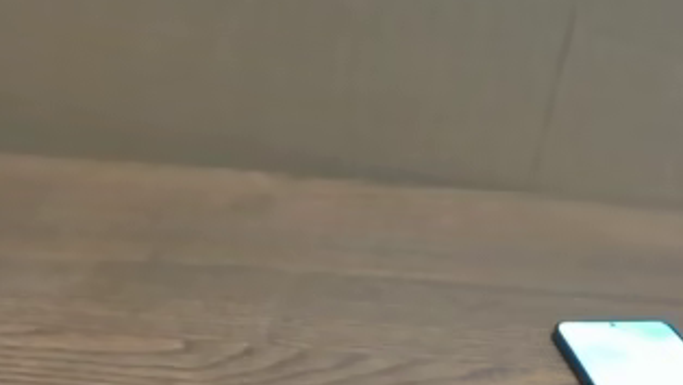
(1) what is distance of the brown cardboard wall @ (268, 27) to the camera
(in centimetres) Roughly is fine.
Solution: Close to 58 centimetres.
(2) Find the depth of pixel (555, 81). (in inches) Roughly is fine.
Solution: Approximately 23 inches.
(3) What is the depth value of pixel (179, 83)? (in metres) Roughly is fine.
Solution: Somewhere near 0.60 metres.
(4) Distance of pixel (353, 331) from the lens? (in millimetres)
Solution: The depth is 418 millimetres.
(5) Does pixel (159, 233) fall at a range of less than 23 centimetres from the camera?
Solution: No
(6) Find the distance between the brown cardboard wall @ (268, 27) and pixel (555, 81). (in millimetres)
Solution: Around 236 millimetres.
